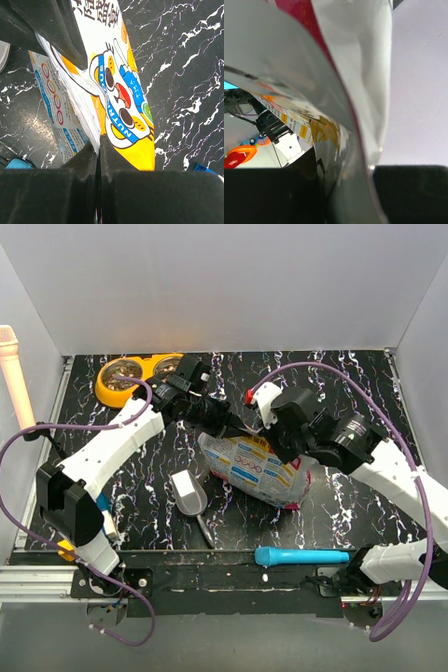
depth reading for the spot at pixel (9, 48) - 333 millimetres
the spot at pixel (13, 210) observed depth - 28 millimetres
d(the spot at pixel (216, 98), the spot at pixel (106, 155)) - 455 millimetres
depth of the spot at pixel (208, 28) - 439 millimetres
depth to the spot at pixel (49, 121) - 377 millimetres
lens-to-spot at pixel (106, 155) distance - 96 millimetres
